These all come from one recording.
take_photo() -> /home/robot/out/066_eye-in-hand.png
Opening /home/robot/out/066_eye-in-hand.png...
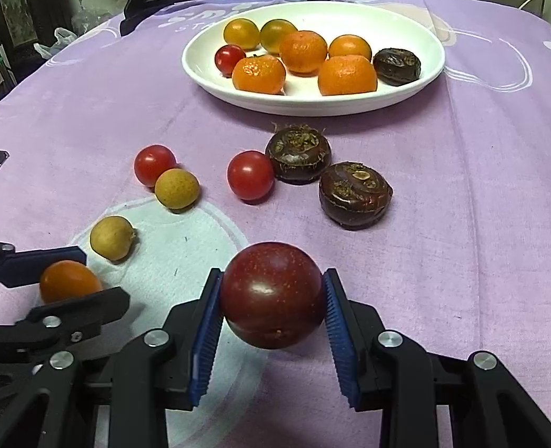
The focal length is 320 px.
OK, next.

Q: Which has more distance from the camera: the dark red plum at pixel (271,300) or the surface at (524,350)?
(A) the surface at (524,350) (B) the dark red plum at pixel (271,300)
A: A
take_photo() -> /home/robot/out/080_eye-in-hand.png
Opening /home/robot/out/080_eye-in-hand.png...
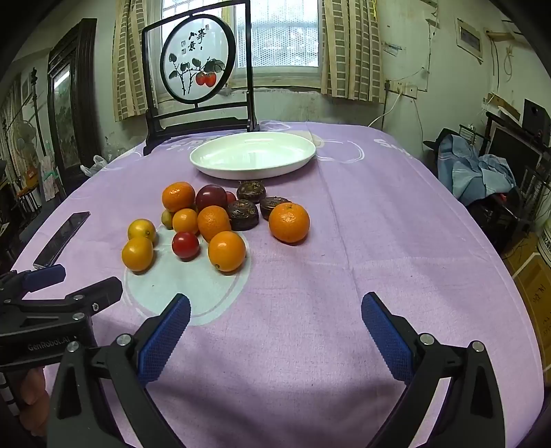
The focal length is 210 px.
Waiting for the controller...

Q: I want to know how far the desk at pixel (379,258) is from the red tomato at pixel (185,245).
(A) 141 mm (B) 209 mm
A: B
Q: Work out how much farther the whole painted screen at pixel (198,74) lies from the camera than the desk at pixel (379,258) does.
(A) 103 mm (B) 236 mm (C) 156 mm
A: B
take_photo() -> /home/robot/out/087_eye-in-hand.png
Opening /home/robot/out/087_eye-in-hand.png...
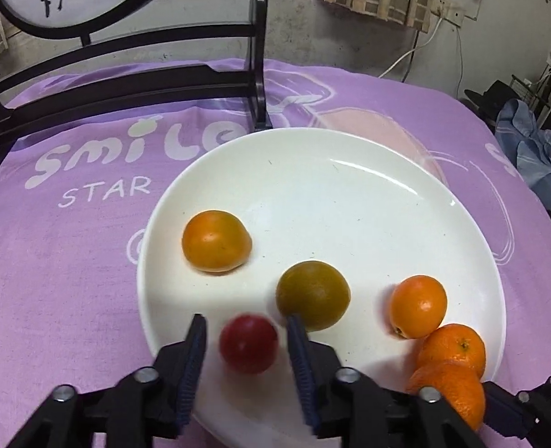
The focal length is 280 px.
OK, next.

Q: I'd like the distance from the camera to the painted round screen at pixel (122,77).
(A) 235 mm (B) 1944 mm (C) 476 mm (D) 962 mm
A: A
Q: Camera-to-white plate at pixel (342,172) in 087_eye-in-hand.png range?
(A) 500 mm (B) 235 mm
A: B
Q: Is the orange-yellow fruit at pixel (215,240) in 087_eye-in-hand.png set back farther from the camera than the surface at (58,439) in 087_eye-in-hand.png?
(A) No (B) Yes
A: B
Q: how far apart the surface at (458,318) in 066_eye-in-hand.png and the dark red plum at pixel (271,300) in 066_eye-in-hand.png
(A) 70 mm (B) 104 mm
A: B
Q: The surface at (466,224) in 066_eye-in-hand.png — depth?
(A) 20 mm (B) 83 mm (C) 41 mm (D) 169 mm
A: D
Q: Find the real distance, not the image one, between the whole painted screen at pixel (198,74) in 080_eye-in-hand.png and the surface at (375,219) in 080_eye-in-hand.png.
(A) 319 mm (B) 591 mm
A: B
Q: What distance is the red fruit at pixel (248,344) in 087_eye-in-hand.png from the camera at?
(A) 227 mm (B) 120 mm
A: B
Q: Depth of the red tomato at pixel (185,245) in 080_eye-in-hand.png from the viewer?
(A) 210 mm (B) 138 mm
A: A
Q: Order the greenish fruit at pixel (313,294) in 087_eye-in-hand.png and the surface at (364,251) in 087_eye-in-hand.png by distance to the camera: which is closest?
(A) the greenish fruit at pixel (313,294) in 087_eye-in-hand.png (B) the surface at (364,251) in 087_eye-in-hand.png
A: A
